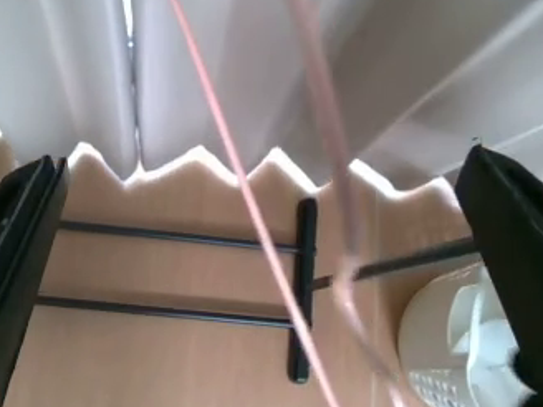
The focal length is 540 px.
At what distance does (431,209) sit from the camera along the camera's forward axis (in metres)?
1.378

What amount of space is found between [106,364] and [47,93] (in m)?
0.578

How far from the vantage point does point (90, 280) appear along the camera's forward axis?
1.155 m

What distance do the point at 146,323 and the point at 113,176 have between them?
0.342 metres

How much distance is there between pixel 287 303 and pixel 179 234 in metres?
0.287

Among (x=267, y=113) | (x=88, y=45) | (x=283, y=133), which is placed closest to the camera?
(x=88, y=45)

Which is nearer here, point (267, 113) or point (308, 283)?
point (267, 113)

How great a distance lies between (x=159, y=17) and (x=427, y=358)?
818 mm

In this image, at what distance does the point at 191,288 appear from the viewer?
1199 mm

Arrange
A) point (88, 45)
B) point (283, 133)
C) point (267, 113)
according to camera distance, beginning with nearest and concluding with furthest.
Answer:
point (88, 45) < point (267, 113) < point (283, 133)

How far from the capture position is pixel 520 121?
93.2 centimetres

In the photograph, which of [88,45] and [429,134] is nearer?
[88,45]

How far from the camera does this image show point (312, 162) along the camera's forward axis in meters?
1.241

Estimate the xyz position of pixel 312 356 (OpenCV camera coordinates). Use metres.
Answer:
(0.084, 0.332, 1.194)

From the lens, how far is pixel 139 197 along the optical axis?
122.1 centimetres

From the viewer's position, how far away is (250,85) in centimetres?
88.5

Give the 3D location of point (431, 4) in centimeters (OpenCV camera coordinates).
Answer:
(19.2, -24.3, 66.9)

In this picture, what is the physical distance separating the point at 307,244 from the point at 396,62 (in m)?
0.557

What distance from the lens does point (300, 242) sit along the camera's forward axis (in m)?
1.262

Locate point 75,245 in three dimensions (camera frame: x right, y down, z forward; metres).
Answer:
(-0.436, 0.092, 1.165)

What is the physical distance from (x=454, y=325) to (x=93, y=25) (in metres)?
0.769

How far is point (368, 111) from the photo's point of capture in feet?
3.041
